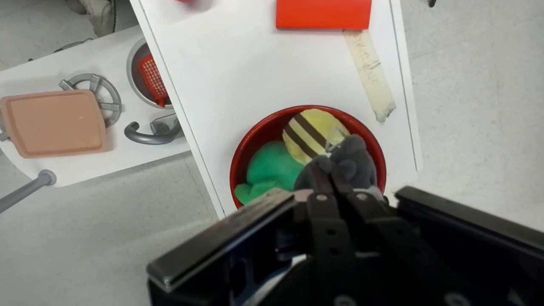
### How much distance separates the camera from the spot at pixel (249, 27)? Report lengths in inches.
12.6 in

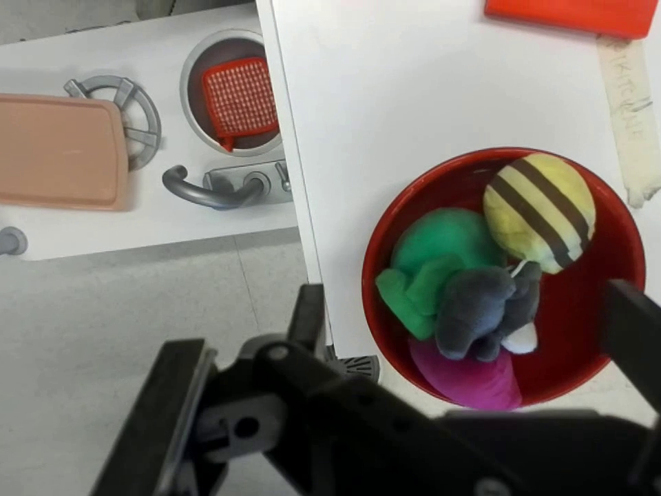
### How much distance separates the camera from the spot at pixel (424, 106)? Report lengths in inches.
12.3 in

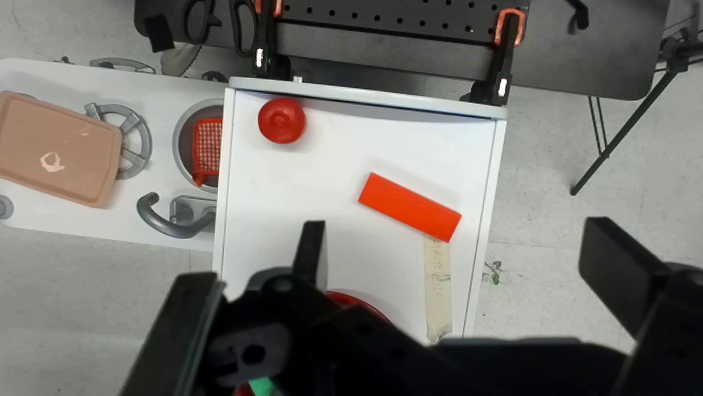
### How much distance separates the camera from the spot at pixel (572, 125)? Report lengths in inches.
46.4 in

